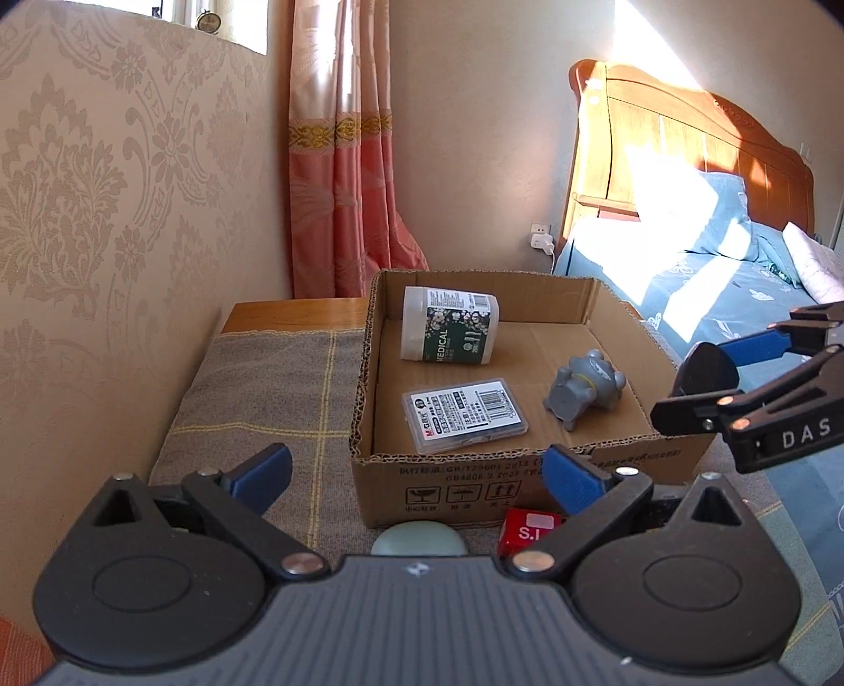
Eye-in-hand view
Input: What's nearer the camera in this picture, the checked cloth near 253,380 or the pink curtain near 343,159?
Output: The checked cloth, by the look of it.
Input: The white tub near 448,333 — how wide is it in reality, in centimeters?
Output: About 8.1 centimeters.
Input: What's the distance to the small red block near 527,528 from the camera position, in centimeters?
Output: I'd say 21.8 centimeters.
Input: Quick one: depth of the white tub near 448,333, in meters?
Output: It's 0.340 meters away.
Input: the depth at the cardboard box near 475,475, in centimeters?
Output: About 20.9 centimeters.
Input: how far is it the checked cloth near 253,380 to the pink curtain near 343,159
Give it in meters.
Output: That's roughly 0.597 meters.
